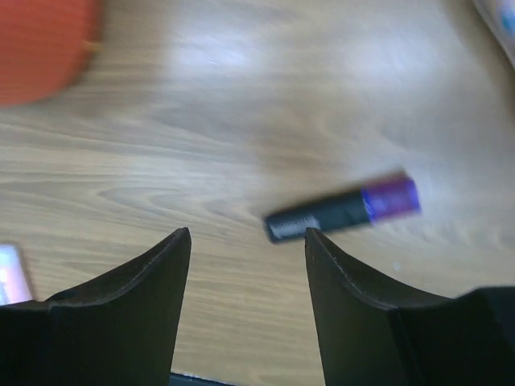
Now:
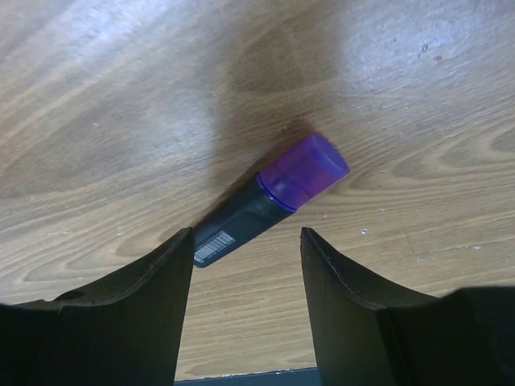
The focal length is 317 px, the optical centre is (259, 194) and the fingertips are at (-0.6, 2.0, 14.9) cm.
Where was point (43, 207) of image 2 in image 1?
[185, 143]
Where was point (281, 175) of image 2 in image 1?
[382, 195]
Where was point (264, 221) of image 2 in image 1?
[350, 221]
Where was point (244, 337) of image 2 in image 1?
[241, 333]
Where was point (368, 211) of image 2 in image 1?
[407, 252]
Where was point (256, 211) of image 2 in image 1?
[349, 212]
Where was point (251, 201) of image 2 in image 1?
[349, 204]
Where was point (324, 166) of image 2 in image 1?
[412, 202]
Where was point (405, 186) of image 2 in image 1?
[440, 244]
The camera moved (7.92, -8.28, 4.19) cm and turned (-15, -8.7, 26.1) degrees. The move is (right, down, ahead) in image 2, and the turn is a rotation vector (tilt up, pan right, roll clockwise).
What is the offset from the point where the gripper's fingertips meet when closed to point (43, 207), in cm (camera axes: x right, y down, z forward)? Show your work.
Match in image 1: (185, 143)
Lens distortion: small
Corrected for the turn = (185, 143) rotated by (15, 8.7, -26.1) degrees = (196, 87)
Parallax in x = 196 - 43 = 153 px
Pixels from centre = 196 - 259 = -63 px
Depth = (focal length * move right - pixels from centre * move ahead) / parallax = (317 * 7.92 - (-63) * 4.19) / 153 = (2510.64 - (-263.97)) / 153 = 2774.61 / 153 = 18.1 cm
Right of the camera ~ -12.5 cm
Down from the camera ~ 0.7 cm
From the fingertips = (right, down, depth) - fingertips = (-12.5, 0.7, 18.1) - (-0.6, 2.0, 14.9) = (-11.9, -1.3, 3.2) cm
Would the fingertips close on that exact spot? no
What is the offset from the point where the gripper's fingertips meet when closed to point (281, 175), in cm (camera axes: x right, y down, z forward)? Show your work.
Match in image 1: (382, 195)
Lens distortion: small
Corrected for the turn = (382, 195) rotated by (15, 8.7, -26.1) degrees = (415, 35)
Parallax in y = 35 - 175 = -140 px
Pixels from centre = 35 - 194 = -159 px
Depth = (focal length * move down - pixels from centre * move ahead) / parallax = (317 * (-8.28) - (-159) * 4.19) / (-140) = (-2624.76 - (-666.21)) / (-140) = -1958.55 / (-140) = 14.0 cm
Right of the camera = (x - centre x) * depth / focal length = (281 - 259) * 14.0 / 317 = 1.0 cm
Down from the camera = (y - centre y) * depth / focal length = (175 - 194) * 14.0 / 317 = -0.8 cm
From the fingertips = (right, down, depth) - fingertips = (1.0, -0.8, 14.0) - (-0.6, 2.0, 14.9) = (1.6, -2.8, -0.9) cm
Would the fingertips close on that exact spot? no
